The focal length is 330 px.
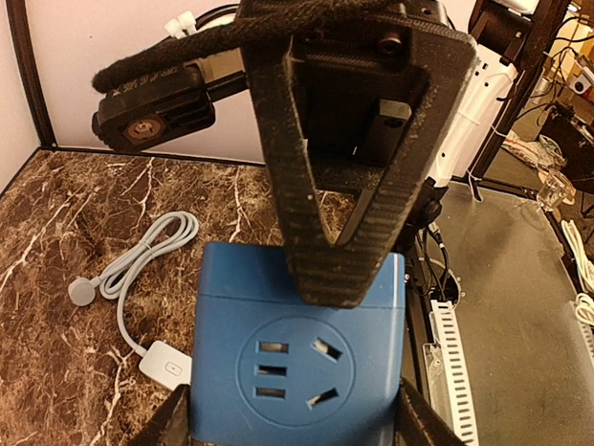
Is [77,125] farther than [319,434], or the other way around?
[77,125]

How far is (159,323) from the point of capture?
0.380 metres

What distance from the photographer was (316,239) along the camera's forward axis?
77 mm

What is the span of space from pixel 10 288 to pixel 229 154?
1.621 ft

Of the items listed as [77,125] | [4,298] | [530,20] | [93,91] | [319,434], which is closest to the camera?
[319,434]

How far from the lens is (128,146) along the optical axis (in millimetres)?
144

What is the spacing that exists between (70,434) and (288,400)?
0.366 m

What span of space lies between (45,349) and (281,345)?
415 mm

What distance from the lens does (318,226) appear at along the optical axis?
7.7 cm

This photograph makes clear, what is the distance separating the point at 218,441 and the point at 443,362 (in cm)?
41.6

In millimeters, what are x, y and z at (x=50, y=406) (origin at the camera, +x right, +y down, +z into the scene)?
(-292, 218, 270)

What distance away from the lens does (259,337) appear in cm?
8.2

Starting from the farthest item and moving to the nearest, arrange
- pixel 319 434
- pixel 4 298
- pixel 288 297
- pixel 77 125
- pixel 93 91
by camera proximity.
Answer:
pixel 77 125
pixel 93 91
pixel 4 298
pixel 288 297
pixel 319 434

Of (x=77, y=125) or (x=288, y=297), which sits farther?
(x=77, y=125)

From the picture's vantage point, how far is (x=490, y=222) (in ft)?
2.049

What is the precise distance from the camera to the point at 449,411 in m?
0.350

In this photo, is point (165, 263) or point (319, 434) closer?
point (319, 434)

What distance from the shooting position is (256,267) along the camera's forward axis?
0.087m

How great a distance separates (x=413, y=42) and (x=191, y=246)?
446 mm

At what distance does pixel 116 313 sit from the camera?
14.76 inches

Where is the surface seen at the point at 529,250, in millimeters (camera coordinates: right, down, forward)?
(505, 57, 589)

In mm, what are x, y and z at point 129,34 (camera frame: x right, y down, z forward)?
(-303, -345, 479)

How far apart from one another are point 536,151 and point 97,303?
3.602 m
